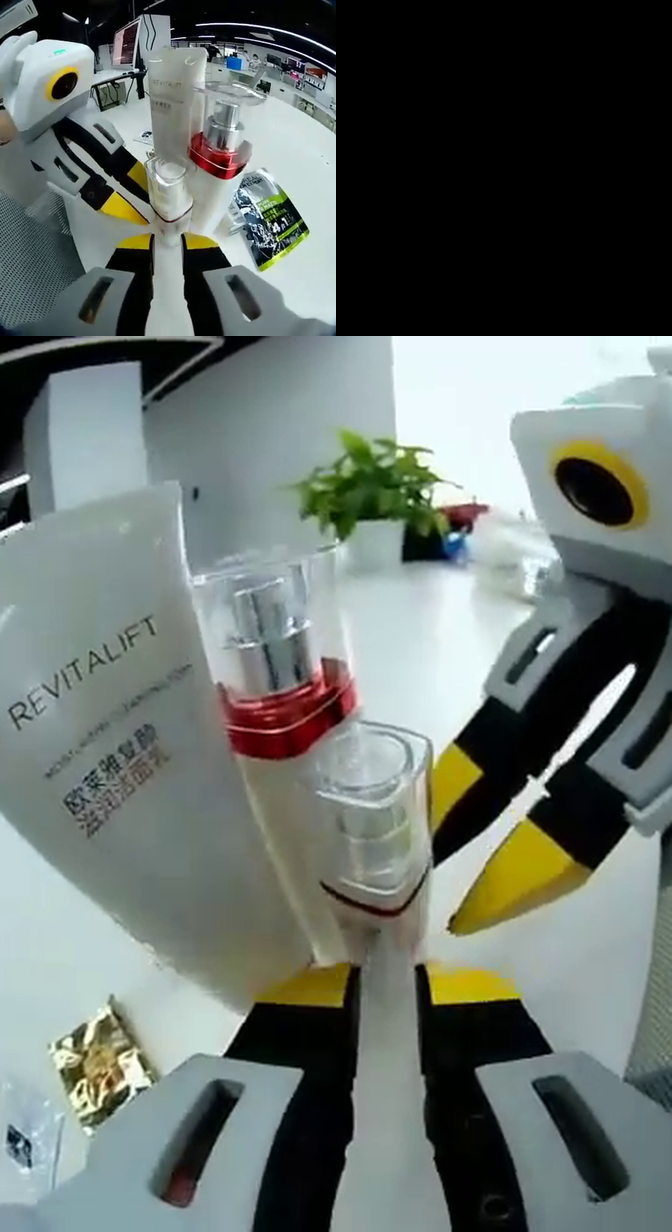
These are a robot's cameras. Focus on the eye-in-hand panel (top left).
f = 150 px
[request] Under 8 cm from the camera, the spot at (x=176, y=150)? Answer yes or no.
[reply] No.
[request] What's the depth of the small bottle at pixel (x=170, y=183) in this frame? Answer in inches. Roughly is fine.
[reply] ~3 in.
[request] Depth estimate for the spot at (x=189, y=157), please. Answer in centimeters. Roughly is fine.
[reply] ~10 cm.
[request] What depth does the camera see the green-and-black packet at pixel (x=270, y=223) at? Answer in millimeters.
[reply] ~165 mm.
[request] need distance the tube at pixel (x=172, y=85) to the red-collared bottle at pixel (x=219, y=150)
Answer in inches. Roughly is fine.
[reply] ~2 in.
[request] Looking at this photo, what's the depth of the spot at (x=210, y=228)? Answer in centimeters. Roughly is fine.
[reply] ~14 cm.
